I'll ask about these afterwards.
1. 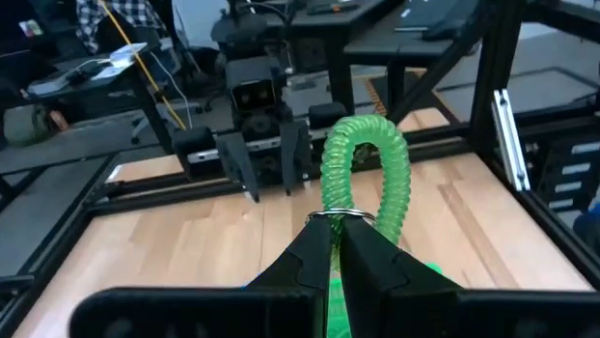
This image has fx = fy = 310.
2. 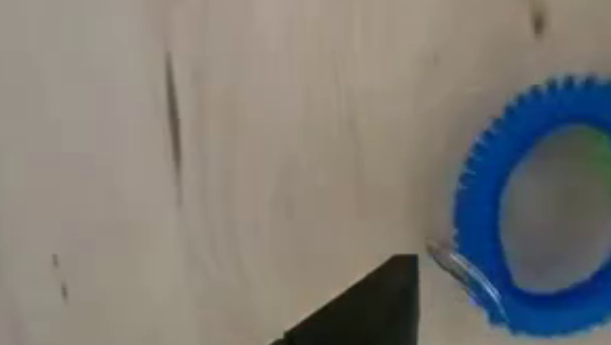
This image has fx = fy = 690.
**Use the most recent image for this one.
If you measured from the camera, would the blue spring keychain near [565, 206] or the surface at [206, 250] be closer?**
blue spring keychain near [565, 206]

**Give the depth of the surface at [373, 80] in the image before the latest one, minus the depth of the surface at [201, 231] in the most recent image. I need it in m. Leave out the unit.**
2.35

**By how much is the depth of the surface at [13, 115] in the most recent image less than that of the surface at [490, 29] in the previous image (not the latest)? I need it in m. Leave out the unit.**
0.24

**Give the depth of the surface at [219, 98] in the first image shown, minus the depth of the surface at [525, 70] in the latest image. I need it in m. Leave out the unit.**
2.90

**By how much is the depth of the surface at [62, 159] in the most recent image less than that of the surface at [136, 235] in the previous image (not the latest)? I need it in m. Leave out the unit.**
0.35

